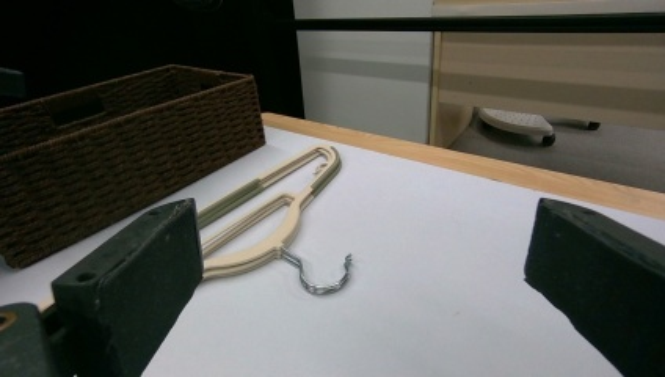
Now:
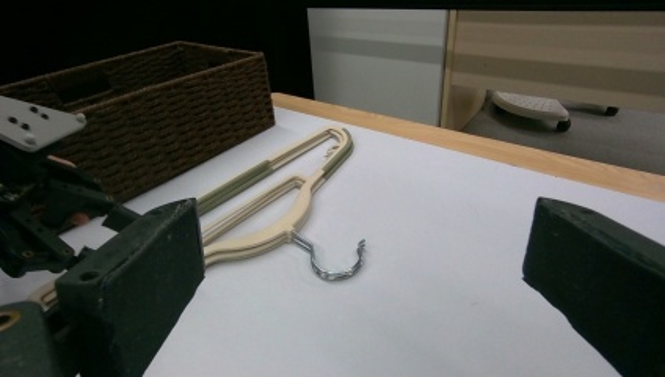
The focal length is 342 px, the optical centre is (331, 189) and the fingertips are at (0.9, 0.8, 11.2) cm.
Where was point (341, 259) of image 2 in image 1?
[328, 274]
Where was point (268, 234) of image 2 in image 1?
[259, 250]
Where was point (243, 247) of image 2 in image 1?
[234, 263]
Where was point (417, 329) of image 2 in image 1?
[404, 338]
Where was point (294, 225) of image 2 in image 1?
[283, 241]
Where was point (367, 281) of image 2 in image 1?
[355, 294]
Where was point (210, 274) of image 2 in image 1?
[200, 290]
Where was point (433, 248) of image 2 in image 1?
[419, 261]
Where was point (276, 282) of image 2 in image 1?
[265, 298]
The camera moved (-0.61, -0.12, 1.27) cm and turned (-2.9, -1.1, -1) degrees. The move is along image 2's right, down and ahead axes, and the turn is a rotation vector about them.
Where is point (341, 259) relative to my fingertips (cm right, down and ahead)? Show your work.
Same point in image 1: (328, 274)
Lens distortion: small
With the camera's turn undone = (328, 274) rotated by (2.9, 1.1, 1) degrees = (333, 256)
Disparity in x = 333 - 341 = -8 px, too small to triangulate
Depth ~ 32.1 cm
Right of the camera = (x - centre x) * depth / focal length = (341 - 331) * 32.1 / 342 = 0.9 cm
Down from the camera = (y - centre y) * depth / focal length = (259 - 189) * 32.1 / 342 = 6.6 cm
Offset = (right, down, depth) - fingertips = (0.9, 6.6, 32.1) - (0.9, 0.8, 11.2) = (0.0, 5.8, 20.9) cm
Would closing now pinch that exact spot? no
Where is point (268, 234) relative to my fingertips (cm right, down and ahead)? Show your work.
Same point in image 1: (259, 250)
Lens distortion: small
With the camera's turn undone = (259, 250) rotated by (2.9, 1.1, 1) degrees = (265, 231)
Disparity in x = 265 - 268 = -3 px, too small to triangulate
Depth ~ 34.7 cm
Right of the camera = (x - centre x) * depth / focal length = (268 - 331) * 34.7 / 342 = -6.4 cm
Down from the camera = (y - centre y) * depth / focal length = (234 - 189) * 34.7 / 342 = 4.6 cm
Offset = (right, down, depth) - fingertips = (-6.4, 4.6, 34.7) - (0.9, 0.8, 11.2) = (-7.3, 3.8, 23.5) cm
Would closing now pinch that exact spot? no
